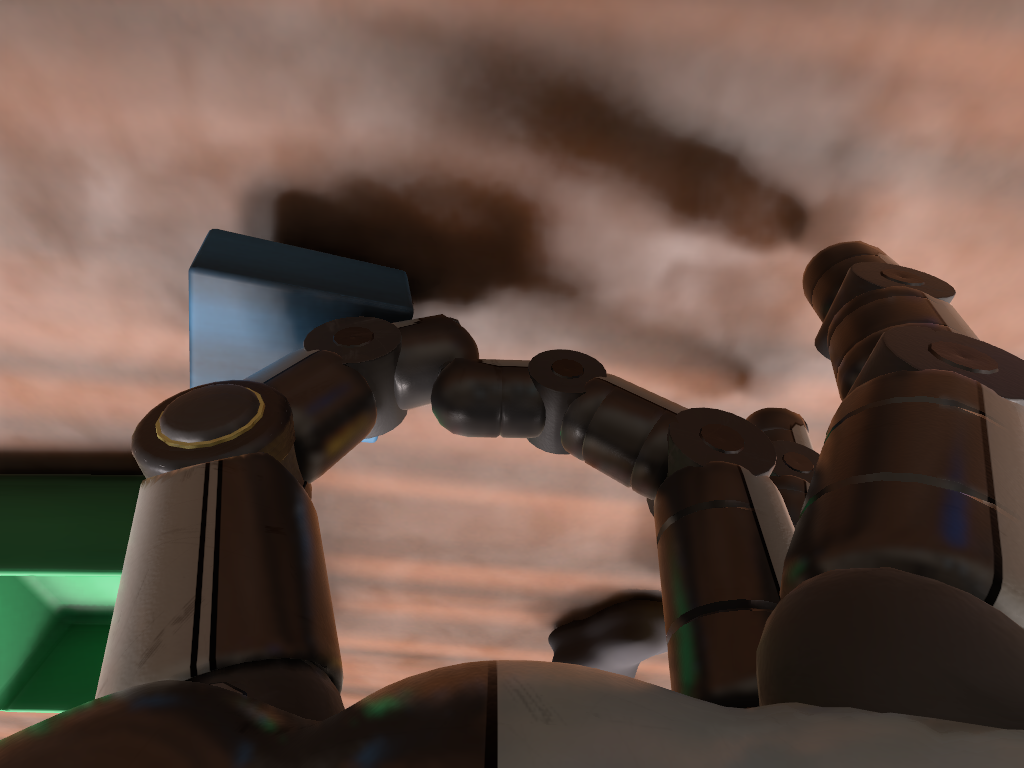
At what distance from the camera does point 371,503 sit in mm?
239

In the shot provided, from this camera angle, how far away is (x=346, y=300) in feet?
0.460

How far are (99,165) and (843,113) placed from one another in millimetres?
227

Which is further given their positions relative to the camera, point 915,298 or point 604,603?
point 604,603

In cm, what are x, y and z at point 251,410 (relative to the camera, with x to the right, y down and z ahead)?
(-5.3, 0.5, 9.7)

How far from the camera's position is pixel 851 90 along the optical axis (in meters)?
0.135

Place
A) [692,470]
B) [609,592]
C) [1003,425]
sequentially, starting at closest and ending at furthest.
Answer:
1. [1003,425]
2. [692,470]
3. [609,592]

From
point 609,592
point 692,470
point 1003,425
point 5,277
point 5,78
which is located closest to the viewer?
point 1003,425

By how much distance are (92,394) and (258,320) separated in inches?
5.01

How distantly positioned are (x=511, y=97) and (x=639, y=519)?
194 millimetres

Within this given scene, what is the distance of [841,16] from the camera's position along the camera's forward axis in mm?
126

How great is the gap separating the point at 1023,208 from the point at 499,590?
276 millimetres

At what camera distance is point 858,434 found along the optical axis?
6.9 centimetres

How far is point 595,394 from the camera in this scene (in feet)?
0.390

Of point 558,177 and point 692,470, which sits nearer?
point 692,470

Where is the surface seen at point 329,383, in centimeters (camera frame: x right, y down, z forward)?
(-4.4, 0.0, 11.5)

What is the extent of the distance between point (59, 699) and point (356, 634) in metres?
0.156

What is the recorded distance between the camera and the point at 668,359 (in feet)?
0.614

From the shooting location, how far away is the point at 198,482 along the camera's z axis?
0.083 m

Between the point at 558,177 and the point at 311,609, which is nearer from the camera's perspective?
the point at 311,609

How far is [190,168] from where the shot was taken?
151 mm

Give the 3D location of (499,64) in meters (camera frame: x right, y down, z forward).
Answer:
(-0.003, -0.089, 0.134)

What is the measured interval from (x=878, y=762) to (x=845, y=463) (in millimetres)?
41
